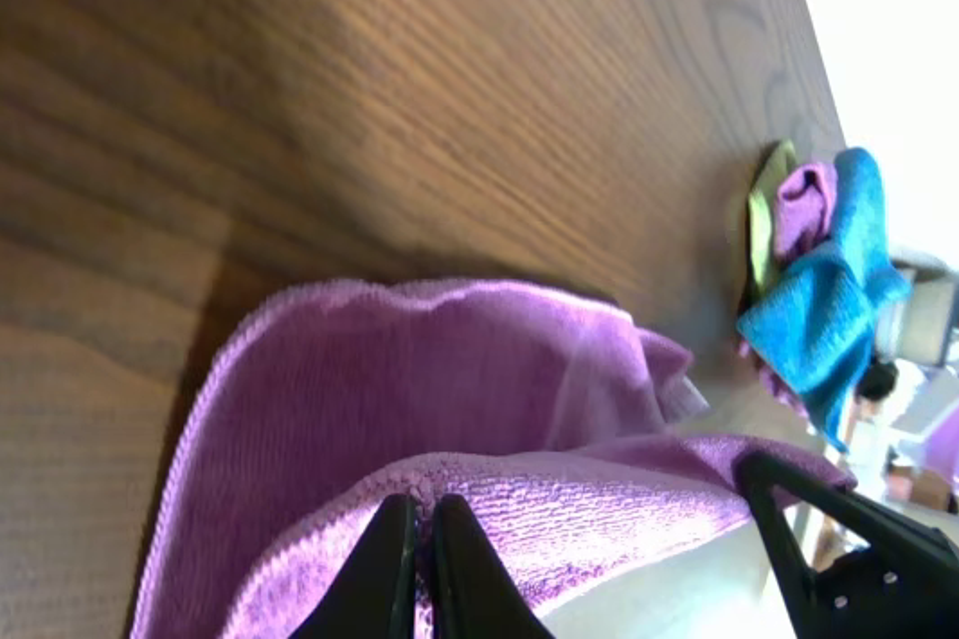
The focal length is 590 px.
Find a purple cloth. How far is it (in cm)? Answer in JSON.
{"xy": [806, 191], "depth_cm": 41.6}
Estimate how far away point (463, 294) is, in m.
0.205
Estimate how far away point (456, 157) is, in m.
0.196
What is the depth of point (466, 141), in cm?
19.8
